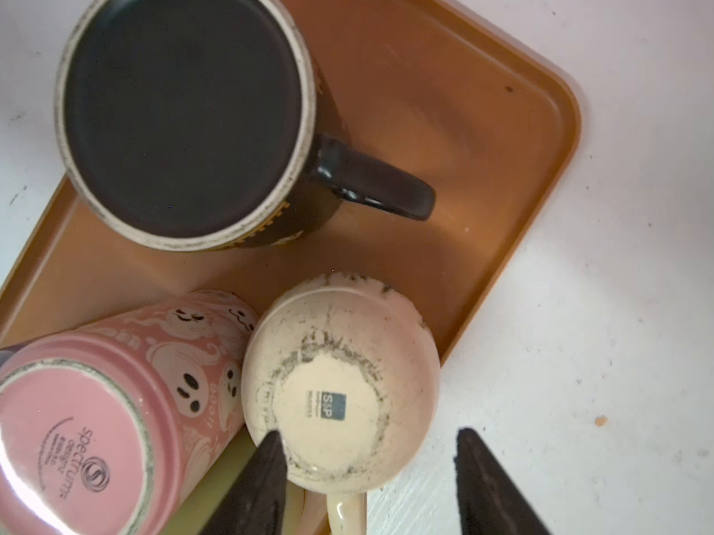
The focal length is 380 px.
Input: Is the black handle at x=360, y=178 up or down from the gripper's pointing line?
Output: up
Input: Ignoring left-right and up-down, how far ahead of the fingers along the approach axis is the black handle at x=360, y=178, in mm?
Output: 89
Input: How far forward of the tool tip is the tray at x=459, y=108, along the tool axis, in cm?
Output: 18.8
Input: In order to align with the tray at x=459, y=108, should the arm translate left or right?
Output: right
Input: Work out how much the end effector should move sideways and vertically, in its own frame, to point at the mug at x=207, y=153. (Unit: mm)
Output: left: 57 / up: 49
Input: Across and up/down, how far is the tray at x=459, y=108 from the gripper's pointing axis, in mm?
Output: right: 64 / up: 47
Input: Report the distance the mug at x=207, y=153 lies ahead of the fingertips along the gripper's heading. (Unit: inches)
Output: 3.2
